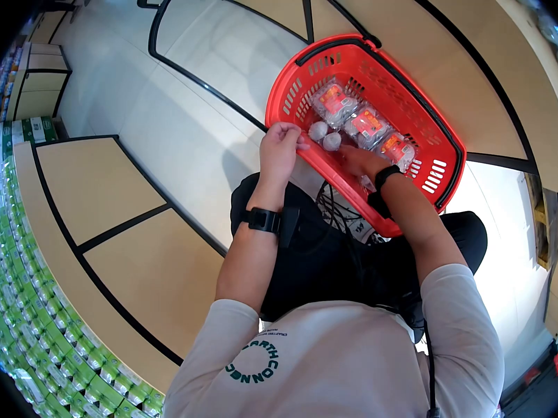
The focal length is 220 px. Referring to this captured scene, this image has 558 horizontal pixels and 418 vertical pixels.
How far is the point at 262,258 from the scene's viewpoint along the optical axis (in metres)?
0.360

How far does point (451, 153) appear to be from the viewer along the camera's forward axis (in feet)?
1.255

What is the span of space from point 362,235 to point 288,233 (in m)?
0.549

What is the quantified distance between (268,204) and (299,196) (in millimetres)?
134

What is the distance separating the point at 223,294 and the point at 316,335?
0.177 meters

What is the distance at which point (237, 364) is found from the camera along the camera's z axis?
0.732 feet

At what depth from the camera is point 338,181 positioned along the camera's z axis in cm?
44.9

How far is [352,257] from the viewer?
1.244 ft

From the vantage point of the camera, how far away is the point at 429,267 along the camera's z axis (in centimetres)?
25.8

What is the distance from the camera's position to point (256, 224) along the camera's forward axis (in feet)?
1.159

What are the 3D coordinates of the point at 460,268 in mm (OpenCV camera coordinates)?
(258, 83, 215)

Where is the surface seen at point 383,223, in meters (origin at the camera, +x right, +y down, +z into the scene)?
(0.242, 0.032, 0.456)

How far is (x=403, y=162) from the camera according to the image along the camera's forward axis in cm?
55.1

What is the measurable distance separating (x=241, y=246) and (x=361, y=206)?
0.895 feet

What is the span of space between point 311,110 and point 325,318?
0.638 metres

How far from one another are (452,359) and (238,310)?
0.329 meters

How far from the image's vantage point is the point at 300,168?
79.4 cm

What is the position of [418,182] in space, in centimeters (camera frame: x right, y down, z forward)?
(40.3, -8.2, 52.6)
